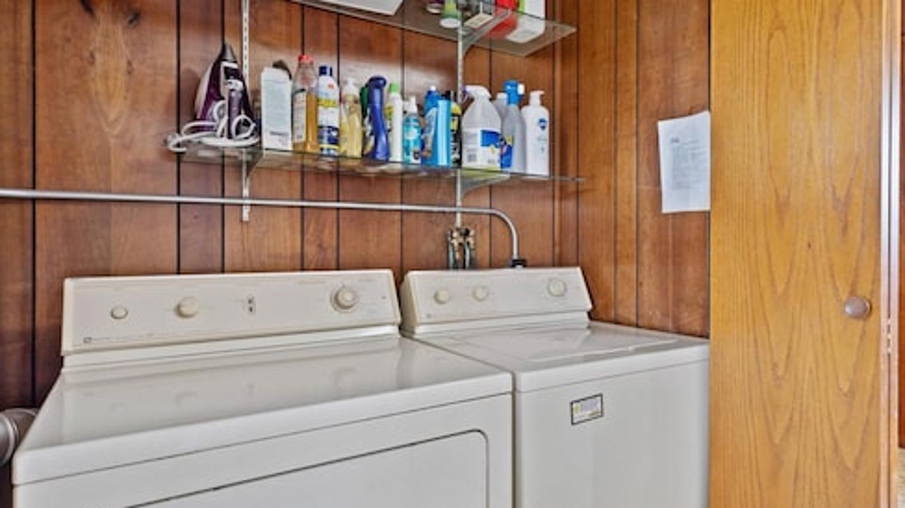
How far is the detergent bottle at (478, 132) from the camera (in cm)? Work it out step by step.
Edge pixels: (482, 86), (479, 170)
Actual span ≈ 25.1 cm
Span in pixels = √((482 − 479)² + (170 − 86)²) = 84 px
Focal length ≈ 590 px
Distance from the camera = focal length × actual span ÷ span in pixels = 590 × 25.1 ÷ 84 = 176.3 cm
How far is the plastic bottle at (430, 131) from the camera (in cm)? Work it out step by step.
Edge pixels: (433, 86), (426, 165)
Actual span ≈ 23.0 cm
Span in pixels = √((433 − 426)² + (165 − 86)²) = 79 px
Distance from the camera = focal length × actual span ÷ span in pixels = 590 × 23.0 ÷ 79 = 171.8 cm
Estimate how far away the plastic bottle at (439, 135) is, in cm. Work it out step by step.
Edge pixels: (438, 93), (440, 167)
Actual span ≈ 21.4 cm
Span in pixels = √((440 − 438)² + (167 − 93)²) = 74 px
Distance from the camera = focal length × actual span ÷ span in pixels = 590 × 21.4 ÷ 74 = 170.6 cm
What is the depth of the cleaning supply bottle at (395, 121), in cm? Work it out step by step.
Edge pixels: (394, 81), (394, 162)
Actual span ≈ 22.6 cm
Span in pixels = 162 − 81 = 81 px
Distance from the camera = focal length × actual span ÷ span in pixels = 590 × 22.6 ÷ 81 = 164.6 cm
